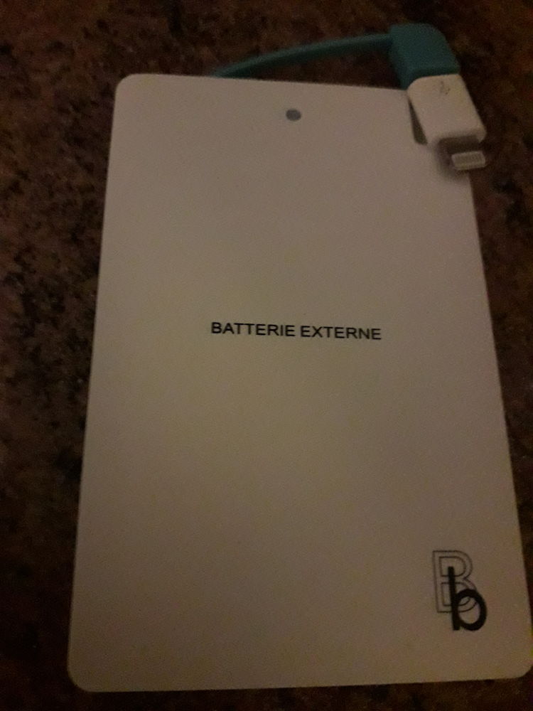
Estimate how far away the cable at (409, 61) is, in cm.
10.8
